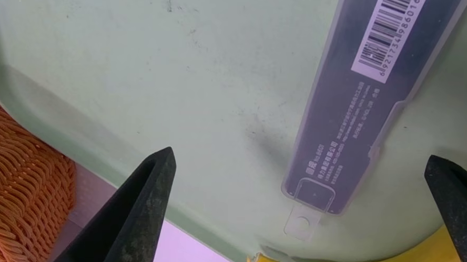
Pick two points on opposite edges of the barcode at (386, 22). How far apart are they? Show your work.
Real size: about 1.3 cm
Opposite edges: (371, 16), (409, 33)
Size in pixels = sqrt((409 - 371)^2 + (33 - 16)^2) = 42 px
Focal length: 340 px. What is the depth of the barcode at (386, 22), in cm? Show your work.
Distance = focal length * real size / size in pixels = 340 * 1.3 / 42 = 10.5 cm
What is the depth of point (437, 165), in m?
0.115
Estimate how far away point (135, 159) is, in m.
0.240
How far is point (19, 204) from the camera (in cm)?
21.4
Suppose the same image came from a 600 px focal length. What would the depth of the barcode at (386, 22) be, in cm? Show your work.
Distance = focal length * real size / size in pixels = 600 * 1.3 / 42 = 18.6 cm
